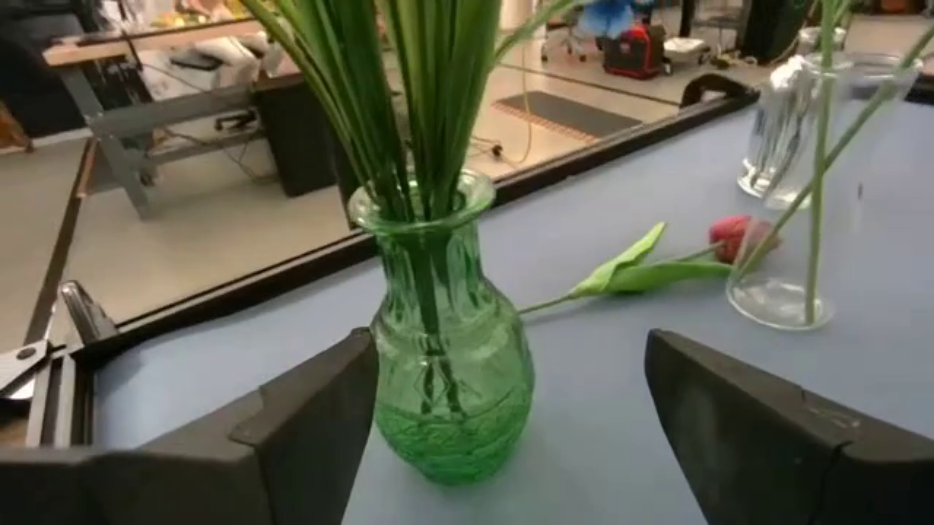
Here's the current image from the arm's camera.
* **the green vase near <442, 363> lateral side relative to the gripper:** left
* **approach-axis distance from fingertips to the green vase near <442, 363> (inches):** 2.1
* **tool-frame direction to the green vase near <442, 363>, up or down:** down
